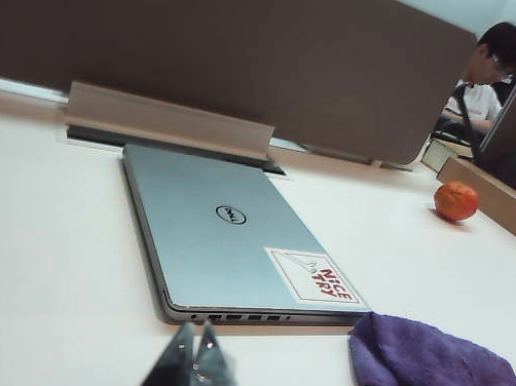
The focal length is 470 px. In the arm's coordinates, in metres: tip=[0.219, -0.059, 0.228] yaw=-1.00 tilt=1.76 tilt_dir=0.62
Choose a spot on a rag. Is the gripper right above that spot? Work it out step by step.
Rag: at (429, 364)
Going straight down, the gripper lands: below the image
Offset right in the image ≈ 0.241 m
Offset up in the image ≈ 0.264 m
Image right, in the arm's axes = (cos(yaw), sin(yaw)) = (cos(-1.00), sin(-1.00)) = (0.540, -0.841)
Image up, in the arm's axes = (-sin(yaw), cos(yaw)) = (0.841, 0.540)
Move = offset right * image right + offset up * image up = 0.241 * (0.540, -0.841) + 0.264 * (0.841, 0.540) = (0.352, -0.060) m
Target = tip + move = (0.219, -0.059) + (0.352, -0.060) = (0.571, -0.119) m
Distance to move = sqrt(0.352^2 + (-0.060)^2) = 0.357 m
Lined up (within 0.02 m)? 0.357 >= 0.02, so no
